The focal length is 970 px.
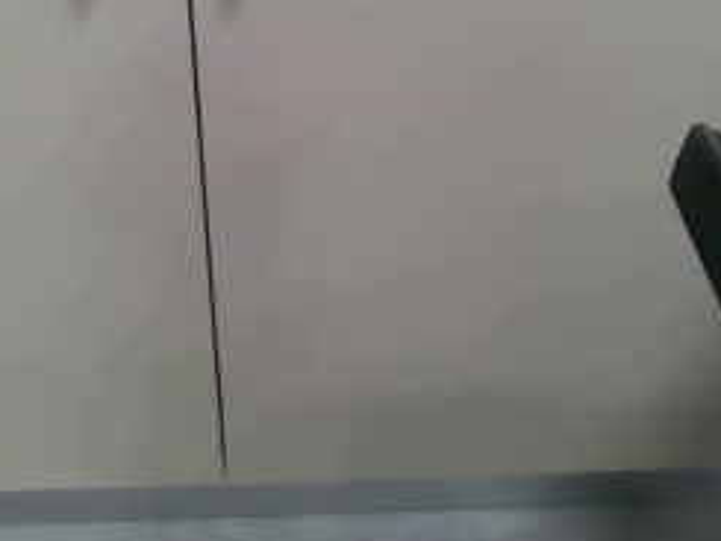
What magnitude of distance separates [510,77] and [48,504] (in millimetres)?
541

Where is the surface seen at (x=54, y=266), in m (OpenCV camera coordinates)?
(-0.202, -0.003, 0.617)

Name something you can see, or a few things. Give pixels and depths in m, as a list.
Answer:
- cabinet doors (495, 110): 0.578 m

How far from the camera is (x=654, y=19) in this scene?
552mm

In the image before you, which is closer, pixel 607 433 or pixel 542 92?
pixel 542 92

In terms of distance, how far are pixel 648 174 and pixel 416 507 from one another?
388 millimetres

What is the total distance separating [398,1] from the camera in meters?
0.526

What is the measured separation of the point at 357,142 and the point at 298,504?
39.2cm

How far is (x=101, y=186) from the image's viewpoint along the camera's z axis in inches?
22.91

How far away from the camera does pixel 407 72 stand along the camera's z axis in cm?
55.5

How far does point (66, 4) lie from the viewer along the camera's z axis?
0.502 metres

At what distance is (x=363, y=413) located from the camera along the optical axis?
741mm

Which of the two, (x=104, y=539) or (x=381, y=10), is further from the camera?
(x=104, y=539)

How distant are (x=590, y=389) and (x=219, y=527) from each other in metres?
0.342

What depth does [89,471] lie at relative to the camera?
75.2 centimetres

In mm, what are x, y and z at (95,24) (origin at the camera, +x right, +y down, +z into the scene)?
(-147, -136, 512)

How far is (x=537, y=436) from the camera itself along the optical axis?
777 mm

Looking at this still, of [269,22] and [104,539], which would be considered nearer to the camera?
[269,22]
